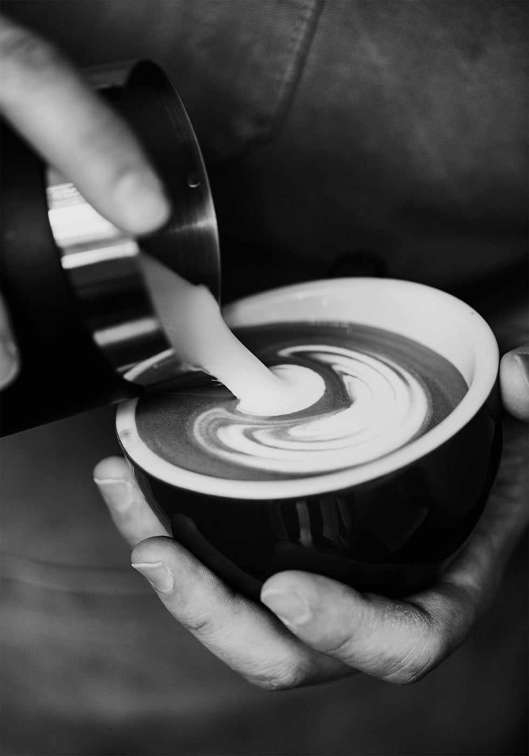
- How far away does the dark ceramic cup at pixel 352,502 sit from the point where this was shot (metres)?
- Depth: 0.270 m.
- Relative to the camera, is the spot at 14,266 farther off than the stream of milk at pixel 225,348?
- no
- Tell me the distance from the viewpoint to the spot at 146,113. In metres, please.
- The depth is 0.310 m.
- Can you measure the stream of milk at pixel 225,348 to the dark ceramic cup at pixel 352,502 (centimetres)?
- Roughly 7.2 cm in a straight line.
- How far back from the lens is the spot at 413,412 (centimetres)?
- Depth: 31.7 cm.
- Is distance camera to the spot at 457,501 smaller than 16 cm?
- no
